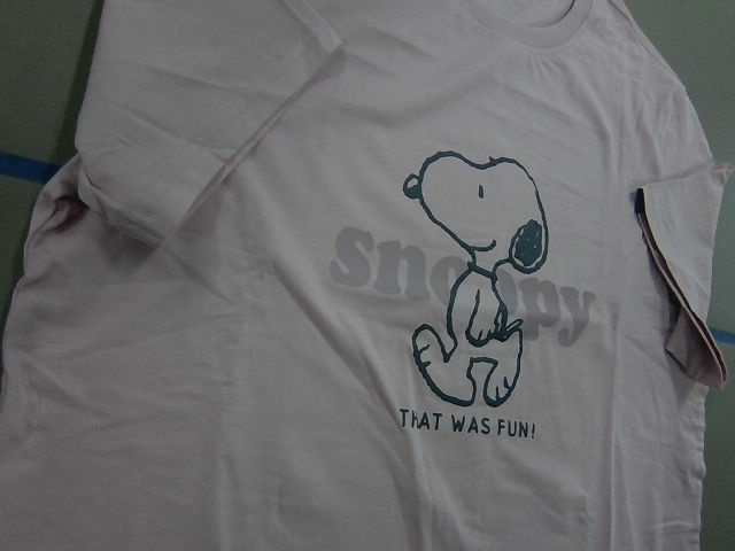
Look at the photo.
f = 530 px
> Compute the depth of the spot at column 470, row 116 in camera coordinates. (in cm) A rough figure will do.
About 37 cm
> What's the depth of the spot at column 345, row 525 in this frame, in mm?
About 290 mm
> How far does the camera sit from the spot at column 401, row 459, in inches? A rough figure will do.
About 12 in
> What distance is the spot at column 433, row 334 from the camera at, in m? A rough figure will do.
About 0.33 m
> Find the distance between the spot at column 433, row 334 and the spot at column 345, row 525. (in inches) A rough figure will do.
About 5 in
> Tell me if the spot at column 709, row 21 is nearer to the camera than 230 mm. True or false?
False
